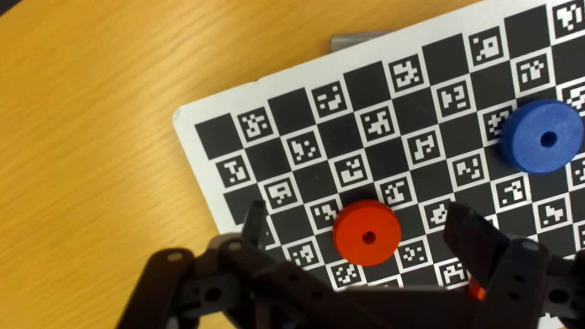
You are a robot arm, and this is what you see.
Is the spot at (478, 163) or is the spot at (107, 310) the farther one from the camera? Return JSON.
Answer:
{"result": "spot at (107, 310)"}
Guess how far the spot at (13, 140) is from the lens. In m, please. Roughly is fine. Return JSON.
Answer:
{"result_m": 0.20}
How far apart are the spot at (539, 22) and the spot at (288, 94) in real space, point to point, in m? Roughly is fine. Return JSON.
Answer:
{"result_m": 0.13}
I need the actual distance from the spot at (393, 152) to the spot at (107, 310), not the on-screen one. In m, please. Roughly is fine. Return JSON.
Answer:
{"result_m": 0.21}
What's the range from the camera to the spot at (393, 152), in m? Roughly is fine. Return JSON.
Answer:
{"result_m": 0.18}
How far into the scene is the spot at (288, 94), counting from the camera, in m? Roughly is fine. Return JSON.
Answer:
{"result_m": 0.17}
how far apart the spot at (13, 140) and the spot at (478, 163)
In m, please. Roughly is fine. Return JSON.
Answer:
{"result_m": 0.26}
